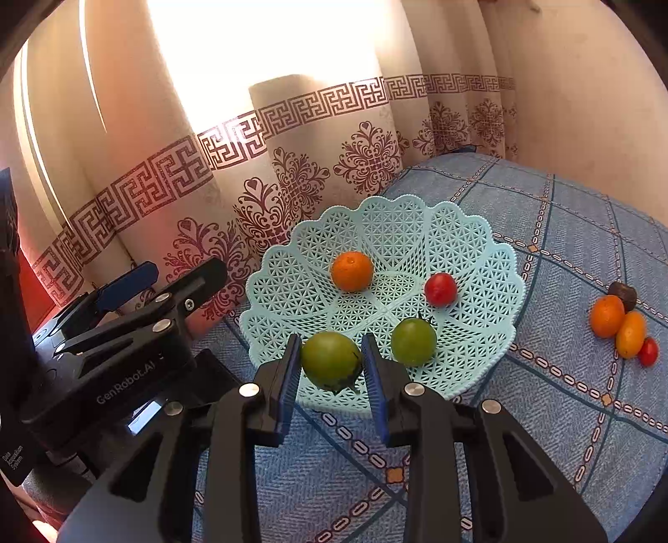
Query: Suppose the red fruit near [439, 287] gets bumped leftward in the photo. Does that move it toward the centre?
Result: yes
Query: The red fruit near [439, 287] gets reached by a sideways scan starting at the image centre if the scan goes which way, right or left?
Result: right
